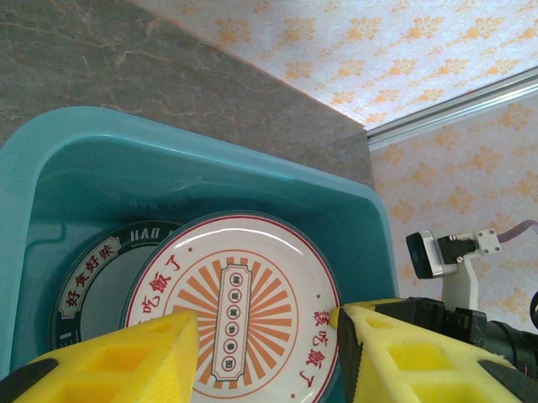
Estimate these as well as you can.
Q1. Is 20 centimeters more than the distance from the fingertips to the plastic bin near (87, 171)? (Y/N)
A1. Y.

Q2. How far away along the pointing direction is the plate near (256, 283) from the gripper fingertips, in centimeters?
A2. 14.4 centimeters.

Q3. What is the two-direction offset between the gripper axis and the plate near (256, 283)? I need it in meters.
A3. Left 0.010 meters / down 0.105 meters.

